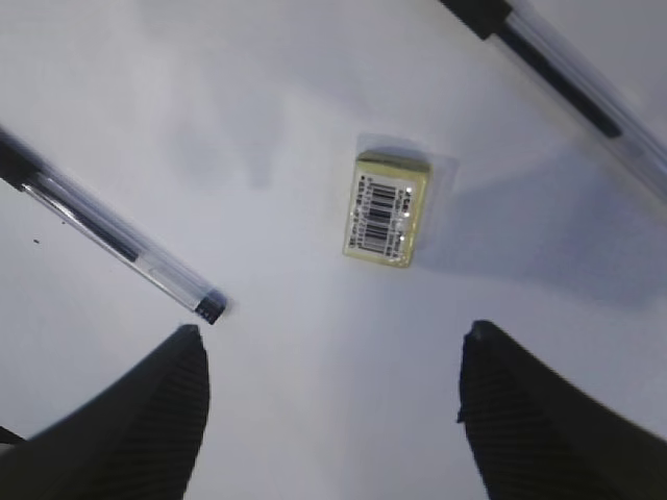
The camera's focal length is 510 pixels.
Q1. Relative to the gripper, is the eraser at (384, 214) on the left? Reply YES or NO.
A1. NO

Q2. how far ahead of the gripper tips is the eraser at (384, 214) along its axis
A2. It's 0.042 m.

